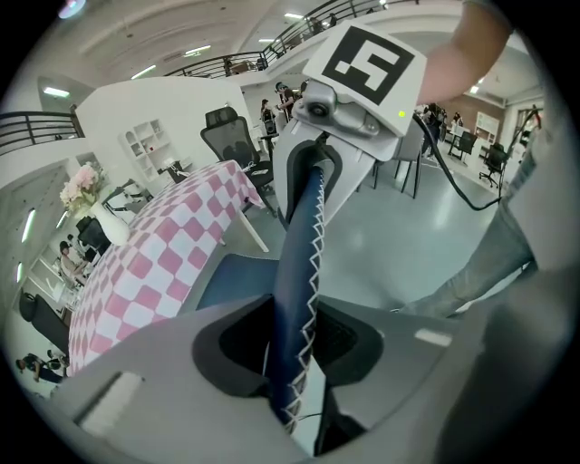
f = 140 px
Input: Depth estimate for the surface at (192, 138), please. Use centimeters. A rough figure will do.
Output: 246 centimeters
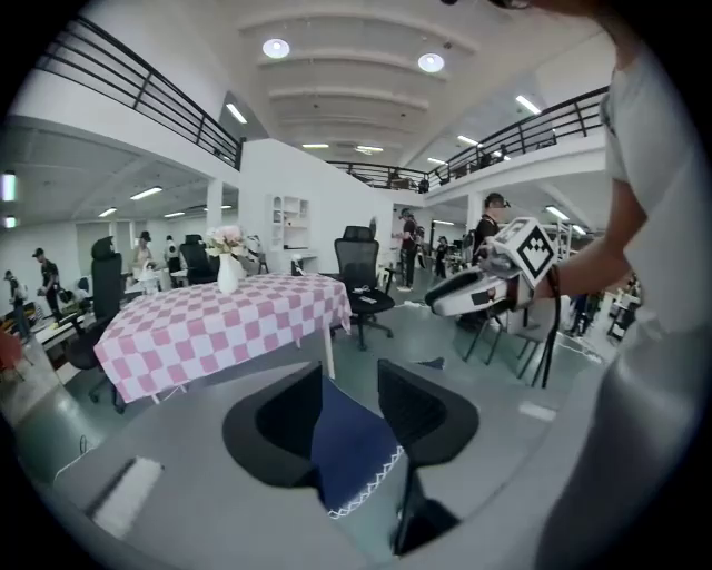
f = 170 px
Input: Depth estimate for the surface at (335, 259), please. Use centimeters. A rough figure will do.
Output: 400 centimeters
